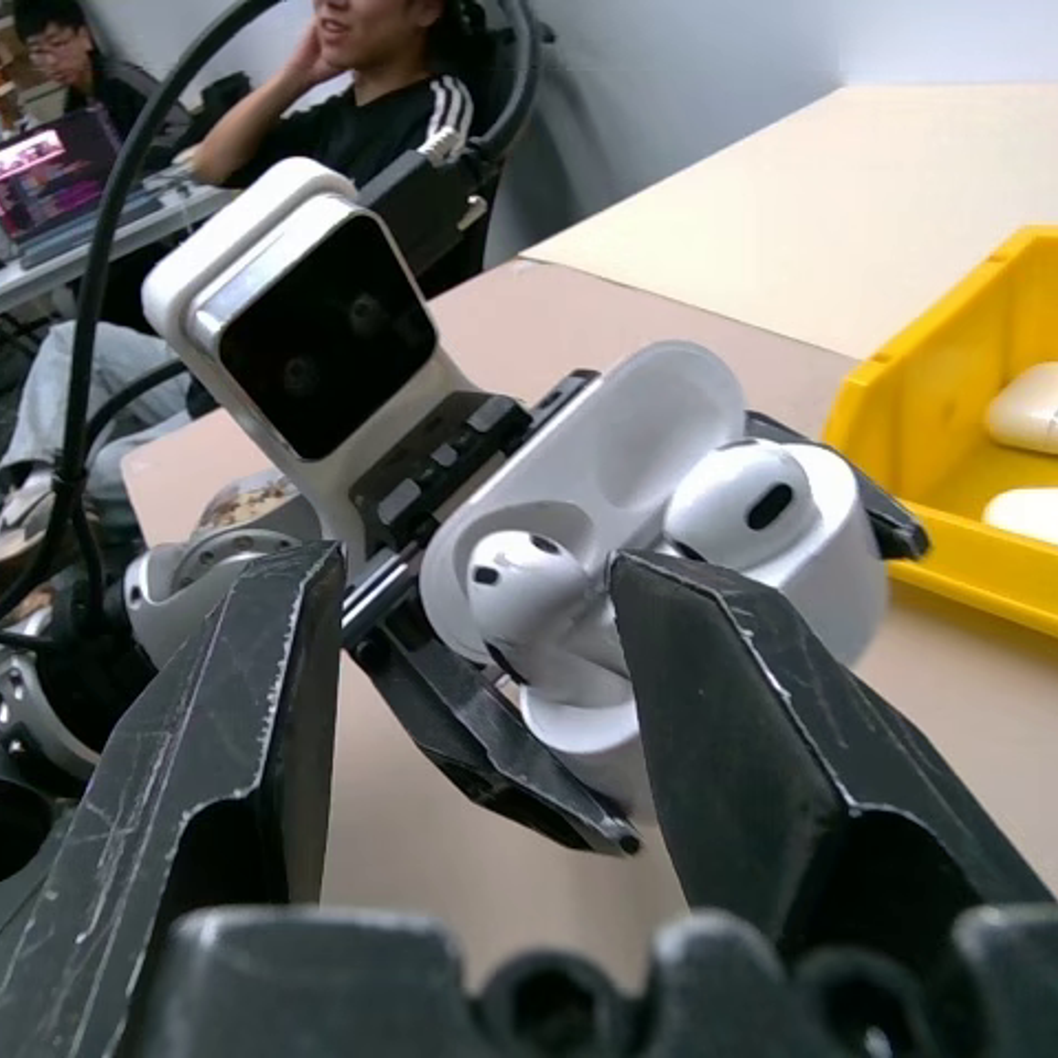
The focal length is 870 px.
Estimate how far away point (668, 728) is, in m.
0.085
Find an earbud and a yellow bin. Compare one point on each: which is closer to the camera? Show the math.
Earbud: pixel (741, 508), depth: about 11.2 cm
Yellow bin: pixel (1050, 298), depth: about 35.8 cm
Depths: 11.2 < 35.8
Closer: earbud
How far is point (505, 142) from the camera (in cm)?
18.7
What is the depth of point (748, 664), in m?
0.069
